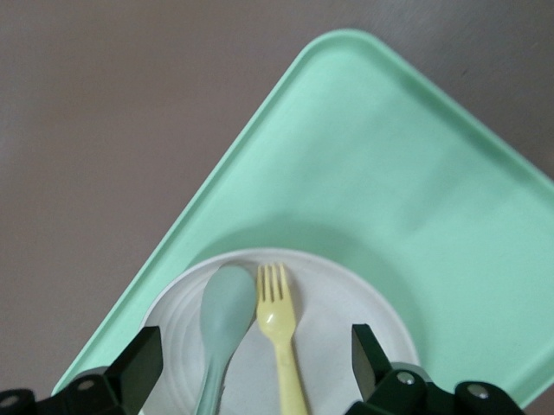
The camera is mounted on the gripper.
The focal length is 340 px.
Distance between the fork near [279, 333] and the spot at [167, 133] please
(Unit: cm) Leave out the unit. 16.2
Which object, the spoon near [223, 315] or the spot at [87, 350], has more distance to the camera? spot at [87, 350]
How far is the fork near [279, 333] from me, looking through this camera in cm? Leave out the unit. 23.4
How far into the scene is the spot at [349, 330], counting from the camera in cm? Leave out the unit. 24.0
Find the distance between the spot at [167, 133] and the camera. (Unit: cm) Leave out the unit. 23.9
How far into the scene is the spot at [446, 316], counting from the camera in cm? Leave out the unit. 23.4
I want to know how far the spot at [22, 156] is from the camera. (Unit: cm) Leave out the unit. 25.5
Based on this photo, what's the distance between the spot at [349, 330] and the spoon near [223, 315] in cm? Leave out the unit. 9.1
